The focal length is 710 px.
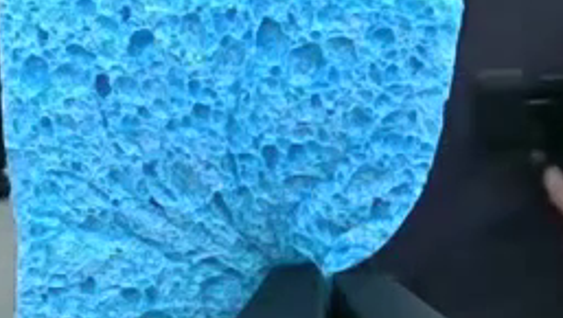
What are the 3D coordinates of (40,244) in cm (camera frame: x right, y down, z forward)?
(-3.7, 1.3, 10.8)

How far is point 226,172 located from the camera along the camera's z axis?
108 mm

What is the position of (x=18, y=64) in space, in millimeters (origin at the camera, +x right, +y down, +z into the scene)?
(-39, -14, 103)

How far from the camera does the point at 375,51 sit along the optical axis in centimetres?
10.4

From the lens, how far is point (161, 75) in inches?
4.14

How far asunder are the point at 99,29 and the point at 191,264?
0.125 feet

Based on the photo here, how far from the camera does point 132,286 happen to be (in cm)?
11.0

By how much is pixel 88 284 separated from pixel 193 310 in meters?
0.02

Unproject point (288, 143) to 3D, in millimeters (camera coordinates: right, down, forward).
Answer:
(1, -2, 106)

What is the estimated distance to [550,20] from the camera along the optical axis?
0.56 metres

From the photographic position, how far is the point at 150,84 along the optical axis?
0.10m

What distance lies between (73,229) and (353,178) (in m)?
0.04

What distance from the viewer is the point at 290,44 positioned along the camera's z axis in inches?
4.13

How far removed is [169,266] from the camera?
11.0cm

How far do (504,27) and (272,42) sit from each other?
506 millimetres

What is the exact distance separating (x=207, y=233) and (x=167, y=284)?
1.0 centimetres

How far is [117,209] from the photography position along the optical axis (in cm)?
10.8
